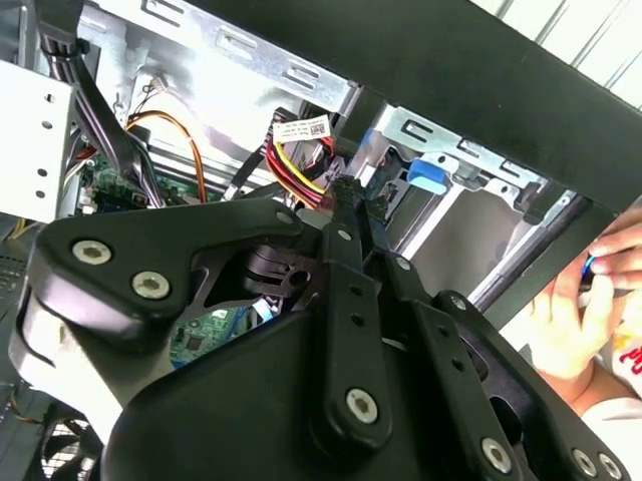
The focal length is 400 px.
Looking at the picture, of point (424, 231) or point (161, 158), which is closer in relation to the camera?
point (424, 231)

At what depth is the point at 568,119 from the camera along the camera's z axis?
143 millimetres

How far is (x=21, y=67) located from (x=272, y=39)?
0.082 metres

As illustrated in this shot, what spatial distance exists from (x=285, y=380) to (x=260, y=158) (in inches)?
8.56

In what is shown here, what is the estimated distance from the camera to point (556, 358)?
456 mm

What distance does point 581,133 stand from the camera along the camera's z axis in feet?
0.482

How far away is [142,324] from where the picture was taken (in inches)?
2.56

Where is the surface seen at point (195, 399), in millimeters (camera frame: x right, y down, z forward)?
(-19, 25, 61)

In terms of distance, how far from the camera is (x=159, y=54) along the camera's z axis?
0.272 metres

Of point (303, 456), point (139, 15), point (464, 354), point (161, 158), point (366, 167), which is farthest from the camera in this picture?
point (161, 158)

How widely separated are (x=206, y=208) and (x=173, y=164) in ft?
0.798

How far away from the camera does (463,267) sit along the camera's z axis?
0.798 feet

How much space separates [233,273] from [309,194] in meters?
0.073

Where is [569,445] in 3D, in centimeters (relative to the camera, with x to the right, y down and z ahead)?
(5.1, 4.2, 8.0)

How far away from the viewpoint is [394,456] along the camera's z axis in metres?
0.066

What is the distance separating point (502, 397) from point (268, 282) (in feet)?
0.220

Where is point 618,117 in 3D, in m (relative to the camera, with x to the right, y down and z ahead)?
(0.110, -0.044, 0.144)

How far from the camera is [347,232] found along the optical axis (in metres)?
0.121

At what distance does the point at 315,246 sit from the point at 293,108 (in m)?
0.213

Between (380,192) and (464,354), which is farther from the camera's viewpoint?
(380,192)

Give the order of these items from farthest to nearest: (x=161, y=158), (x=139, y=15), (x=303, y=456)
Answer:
(x=161, y=158) → (x=139, y=15) → (x=303, y=456)

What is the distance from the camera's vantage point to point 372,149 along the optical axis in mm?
183
